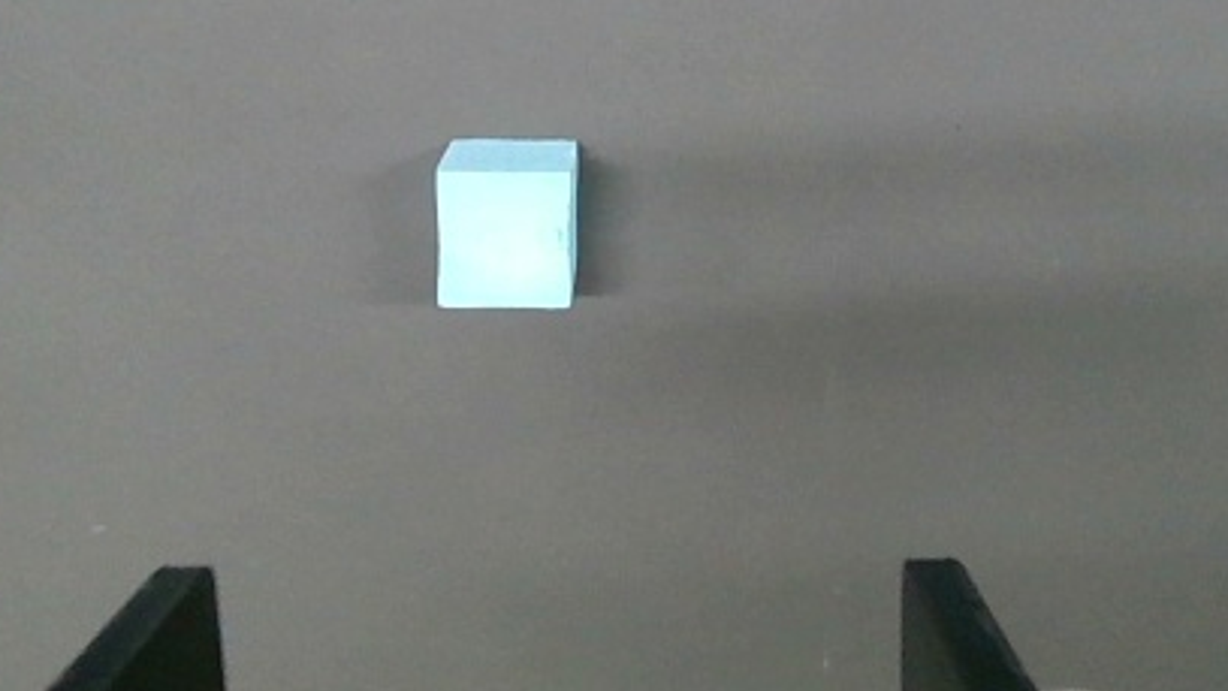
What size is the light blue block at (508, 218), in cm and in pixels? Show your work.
Physical span ≈ 7.6 cm
Opposite edges: (508, 140), (508, 306)
Apparent span = 306 - 140 = 166 px
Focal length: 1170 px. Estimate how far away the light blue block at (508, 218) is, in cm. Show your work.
Distance from the camera = focal length × physical span / apparent span = 1170 × 7.6 / 166 = 53.6 cm
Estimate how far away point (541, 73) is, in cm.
54.2
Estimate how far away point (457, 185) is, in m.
0.496
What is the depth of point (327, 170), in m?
0.554
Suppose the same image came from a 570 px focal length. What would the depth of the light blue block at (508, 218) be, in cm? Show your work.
Distance from the camera = focal length × physical span / apparent span = 570 × 7.6 / 166 = 26.1 cm
